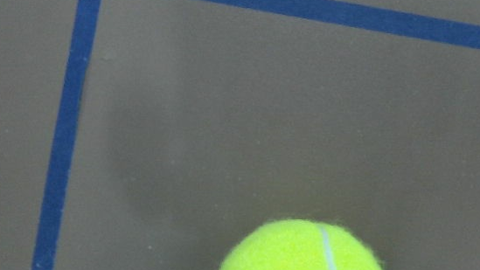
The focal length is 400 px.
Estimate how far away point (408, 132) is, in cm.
17.8
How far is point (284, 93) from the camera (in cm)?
17.9
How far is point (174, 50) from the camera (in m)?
0.179
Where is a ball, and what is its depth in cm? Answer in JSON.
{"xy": [290, 257], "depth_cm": 13.0}
